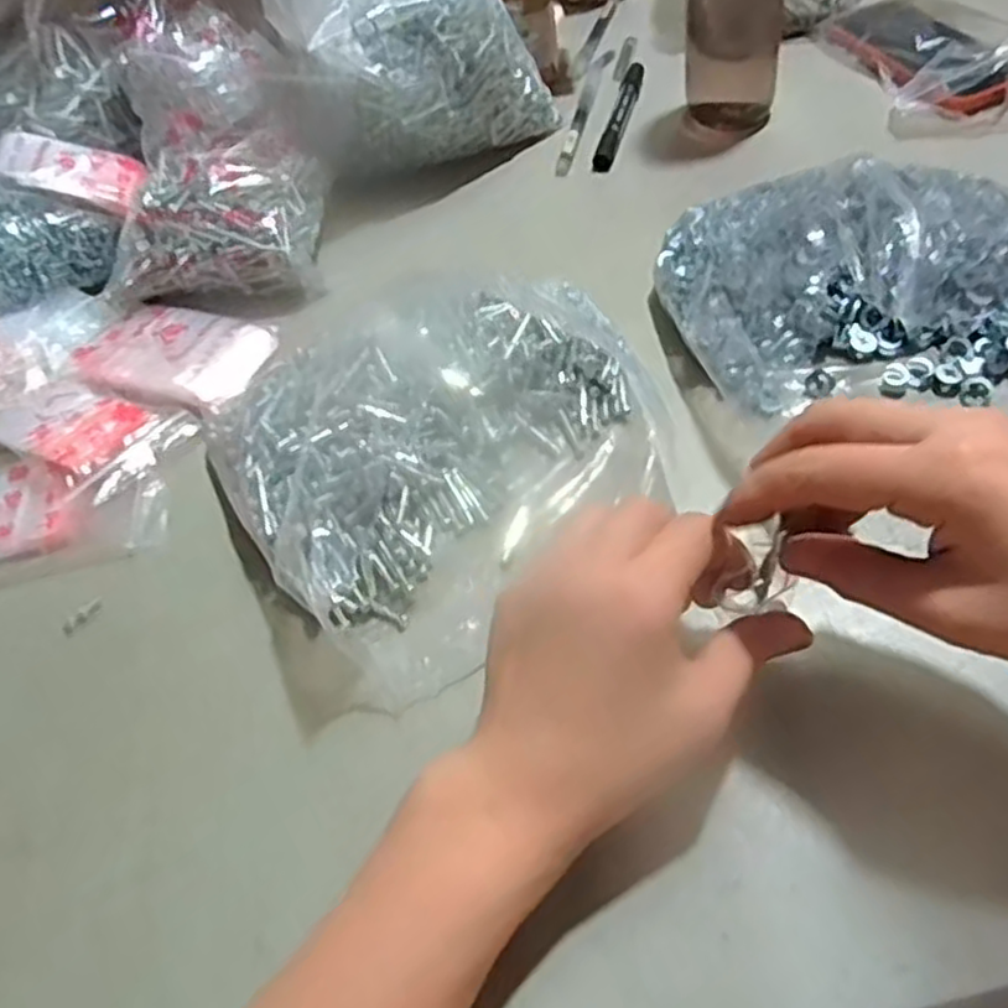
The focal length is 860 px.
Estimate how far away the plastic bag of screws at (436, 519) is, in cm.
44.1
